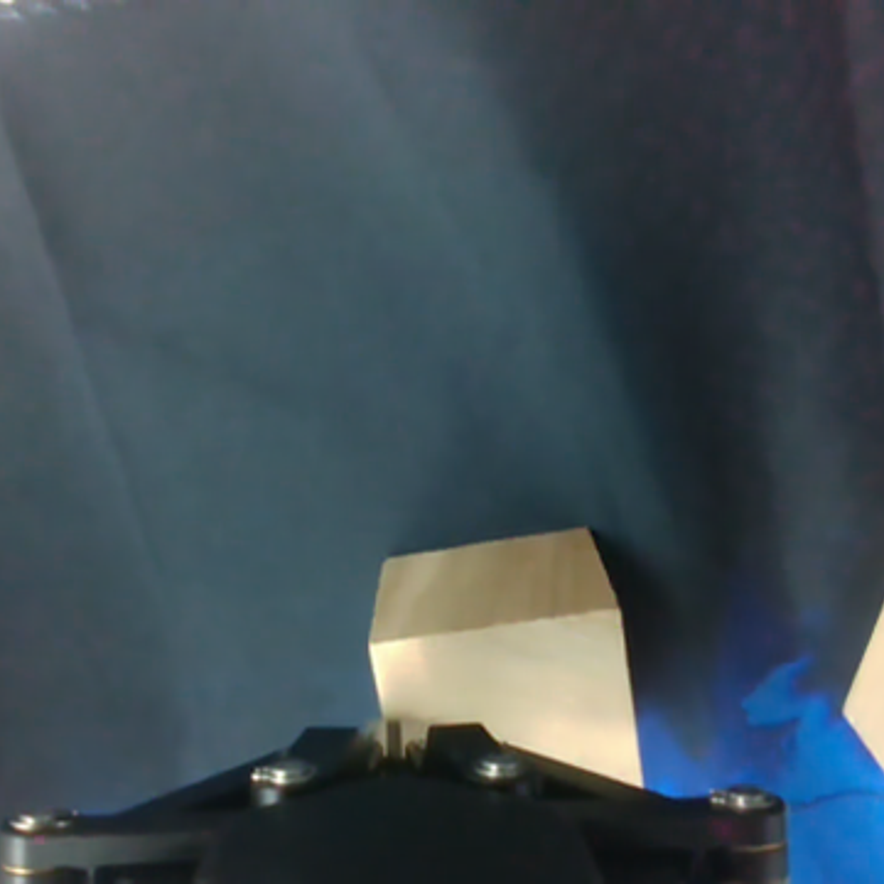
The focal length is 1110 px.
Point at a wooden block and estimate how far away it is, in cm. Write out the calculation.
Position in the image: (497, 639)
Endpoints: (380, 688), (625, 654)
Span in pixels = √((625 - 380)² + (688 - 654)²) = 247 px
Real span ≈ 5.8 cm
Depth = focal length · real span / span in pixels = 1110 · 5.8 / 247 = 26.1 cm
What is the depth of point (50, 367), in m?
0.306
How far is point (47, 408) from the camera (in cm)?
30.8
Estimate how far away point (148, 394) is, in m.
0.307
